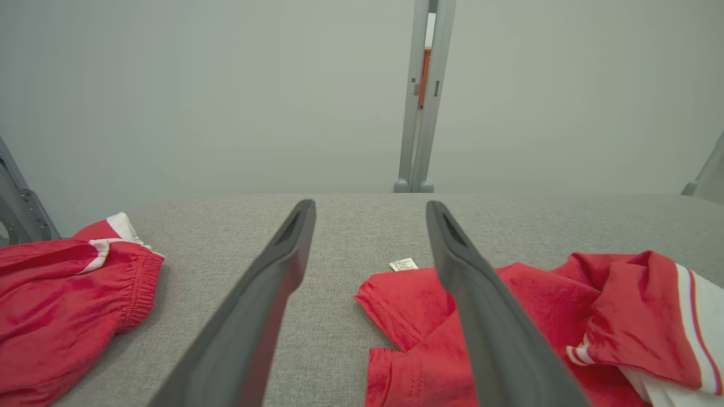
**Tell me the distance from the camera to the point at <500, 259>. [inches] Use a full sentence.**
The depth of the point at <500, 259> is 11.5 inches.

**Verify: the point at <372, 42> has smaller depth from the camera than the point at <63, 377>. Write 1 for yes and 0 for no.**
0

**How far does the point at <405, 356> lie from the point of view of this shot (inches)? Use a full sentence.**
From where the picture was taken, the point at <405, 356> is about 6.2 inches away.

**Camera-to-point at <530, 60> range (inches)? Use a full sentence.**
The point at <530, 60> has a depth from the camera of 24.4 inches.

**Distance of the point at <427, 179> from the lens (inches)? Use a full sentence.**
The point at <427, 179> is at a depth of 30.0 inches.

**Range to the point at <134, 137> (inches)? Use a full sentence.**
The range from the camera to the point at <134, 137> is 25.8 inches.

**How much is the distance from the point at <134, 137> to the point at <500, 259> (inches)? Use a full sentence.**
The point at <134, 137> and the point at <500, 259> are 32.1 inches apart.

